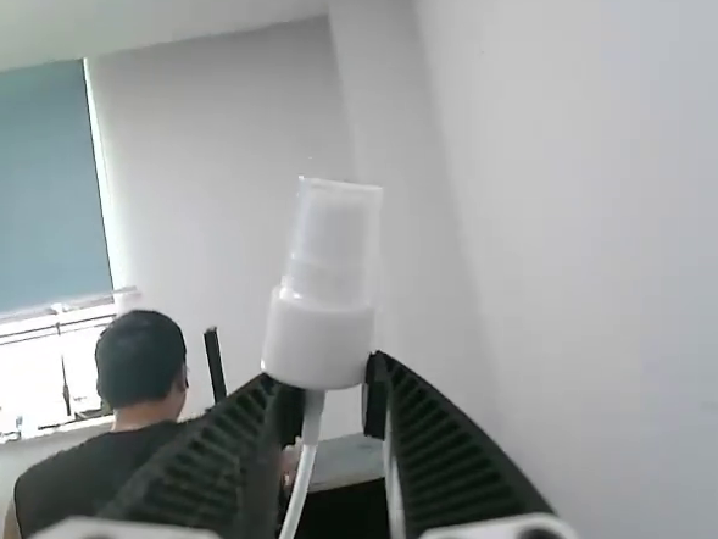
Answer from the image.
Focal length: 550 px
(1) the depth at the spot at pixel [0, 442]?
A: 1.2 metres B: 2.5 metres C: 1.7 metres
Solution: B: 2.5 metres
(2) Please report the distance between the lens and the spot at pixel [215, 106].
A: 2.6 metres B: 7.4 metres C: 4.4 metres
Solution: A: 2.6 metres
(3) Let me know the depth of the spot at pixel [378, 150].
A: 1.0 metres B: 2.2 metres
Solution: B: 2.2 metres
(4) How far does the camera sit from the spot at pixel [34, 415]?
A: 2.6 metres B: 1.7 metres C: 1.2 metres D: 0.8 metres
Solution: A: 2.6 metres
